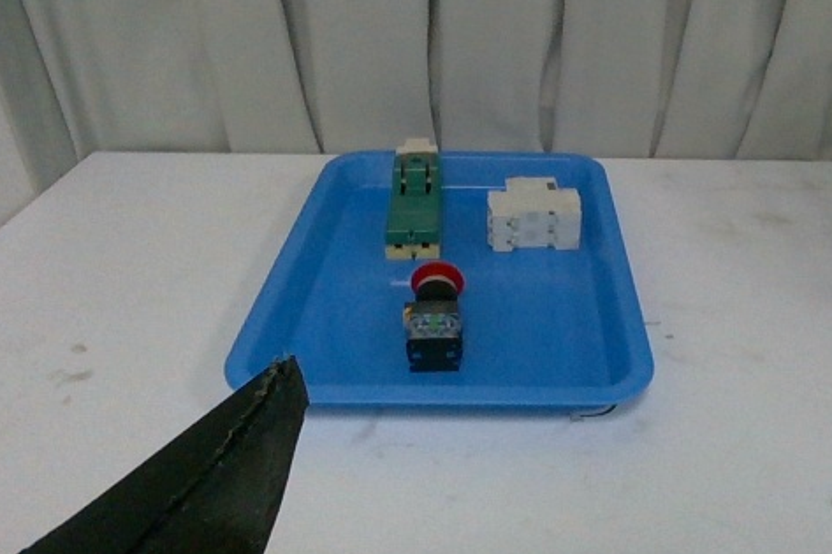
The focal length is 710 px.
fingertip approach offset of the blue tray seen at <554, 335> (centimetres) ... 31.4
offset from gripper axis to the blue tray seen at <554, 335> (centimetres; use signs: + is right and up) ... [2.1, -24.9]
